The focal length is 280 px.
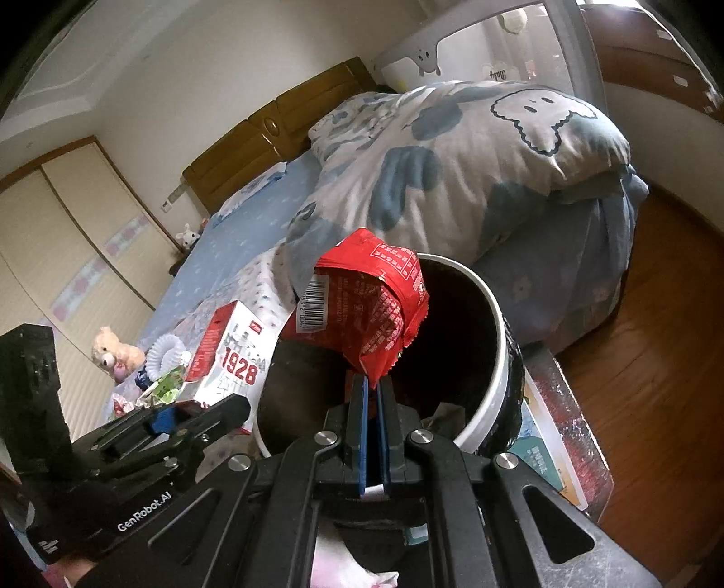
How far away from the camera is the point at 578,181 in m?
0.263

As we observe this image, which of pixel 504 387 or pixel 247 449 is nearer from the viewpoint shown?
pixel 504 387

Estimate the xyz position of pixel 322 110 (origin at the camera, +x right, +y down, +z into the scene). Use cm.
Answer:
(-35.6, -155.4, 174.6)

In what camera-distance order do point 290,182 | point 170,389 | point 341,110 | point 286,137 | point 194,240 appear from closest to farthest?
point 170,389 < point 290,182 < point 341,110 < point 286,137 < point 194,240

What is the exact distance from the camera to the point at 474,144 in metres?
0.284

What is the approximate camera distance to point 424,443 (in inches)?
2.96

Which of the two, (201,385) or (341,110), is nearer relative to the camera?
(201,385)

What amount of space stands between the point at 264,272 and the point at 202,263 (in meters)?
0.997

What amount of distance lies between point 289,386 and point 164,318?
3.431ft

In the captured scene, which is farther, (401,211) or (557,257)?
(557,257)

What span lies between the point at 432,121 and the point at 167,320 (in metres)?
1.075

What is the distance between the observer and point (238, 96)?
1.567 m

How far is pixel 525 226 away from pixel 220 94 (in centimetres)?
246.0

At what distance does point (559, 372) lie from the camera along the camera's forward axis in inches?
17.24

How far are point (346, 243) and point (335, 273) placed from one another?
0.078 ft

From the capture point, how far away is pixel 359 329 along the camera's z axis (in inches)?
4.99

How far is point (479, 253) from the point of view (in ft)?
1.080

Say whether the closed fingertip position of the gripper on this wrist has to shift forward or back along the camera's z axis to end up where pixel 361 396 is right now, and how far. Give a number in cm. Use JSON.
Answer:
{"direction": "back", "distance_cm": 2.8}

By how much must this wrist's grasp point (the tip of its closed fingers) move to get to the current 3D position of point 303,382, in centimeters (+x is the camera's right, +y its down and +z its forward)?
(-6.3, 3.3, 12.7)

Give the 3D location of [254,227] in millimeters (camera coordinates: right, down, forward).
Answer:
(-466, -339, 1045)

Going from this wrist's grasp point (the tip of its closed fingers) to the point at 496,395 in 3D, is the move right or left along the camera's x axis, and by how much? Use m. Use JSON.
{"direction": "right", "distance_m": 0.063}

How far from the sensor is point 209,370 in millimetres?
145

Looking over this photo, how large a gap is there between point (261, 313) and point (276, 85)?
2.257 m

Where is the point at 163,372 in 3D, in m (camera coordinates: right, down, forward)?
(-0.306, 0.093, 0.325)

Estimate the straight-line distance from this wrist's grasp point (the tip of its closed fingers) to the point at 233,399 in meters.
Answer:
0.080

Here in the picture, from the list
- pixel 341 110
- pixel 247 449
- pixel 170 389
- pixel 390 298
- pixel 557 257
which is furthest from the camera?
pixel 341 110

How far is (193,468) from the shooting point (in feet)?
0.301
